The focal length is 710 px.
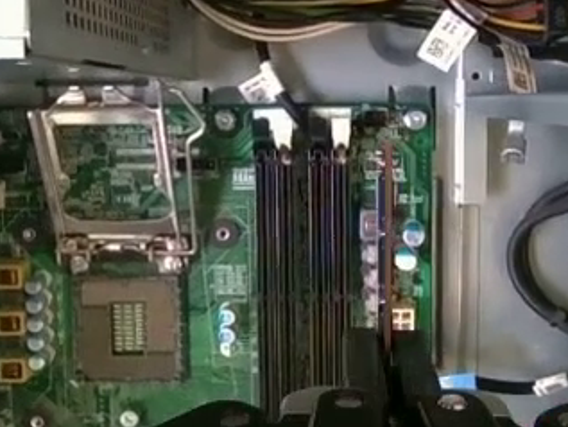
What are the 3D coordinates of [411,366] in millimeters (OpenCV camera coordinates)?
(26, 31, 144)

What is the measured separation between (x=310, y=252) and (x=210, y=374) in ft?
0.211

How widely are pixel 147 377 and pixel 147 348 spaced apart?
11mm

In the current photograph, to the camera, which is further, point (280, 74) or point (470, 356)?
point (470, 356)

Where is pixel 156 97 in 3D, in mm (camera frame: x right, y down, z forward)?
(-43, -40, 243)

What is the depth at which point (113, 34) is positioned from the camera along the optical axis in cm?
17.8

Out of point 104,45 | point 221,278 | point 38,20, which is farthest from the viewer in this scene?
point 221,278

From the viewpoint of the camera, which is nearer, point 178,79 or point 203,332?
point 178,79

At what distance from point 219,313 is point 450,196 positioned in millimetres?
102

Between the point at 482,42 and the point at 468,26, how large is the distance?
0.074 feet

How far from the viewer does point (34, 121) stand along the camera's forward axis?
0.821 feet

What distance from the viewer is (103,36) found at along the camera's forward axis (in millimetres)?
168

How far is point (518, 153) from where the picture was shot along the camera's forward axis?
240 mm

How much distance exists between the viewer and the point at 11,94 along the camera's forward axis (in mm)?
280

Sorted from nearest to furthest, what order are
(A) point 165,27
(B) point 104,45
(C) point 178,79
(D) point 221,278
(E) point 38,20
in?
1. (E) point 38,20
2. (B) point 104,45
3. (A) point 165,27
4. (C) point 178,79
5. (D) point 221,278

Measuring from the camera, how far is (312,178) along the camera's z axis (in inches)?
10.43

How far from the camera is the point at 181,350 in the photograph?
0.932 ft

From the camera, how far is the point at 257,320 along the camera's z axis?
0.281 m

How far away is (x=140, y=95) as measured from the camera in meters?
0.243

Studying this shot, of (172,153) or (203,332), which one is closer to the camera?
(172,153)

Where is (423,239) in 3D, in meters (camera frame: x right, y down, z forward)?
(0.052, 0.010, 0.264)

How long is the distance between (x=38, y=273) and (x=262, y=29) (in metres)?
0.127

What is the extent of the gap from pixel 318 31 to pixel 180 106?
0.061 metres
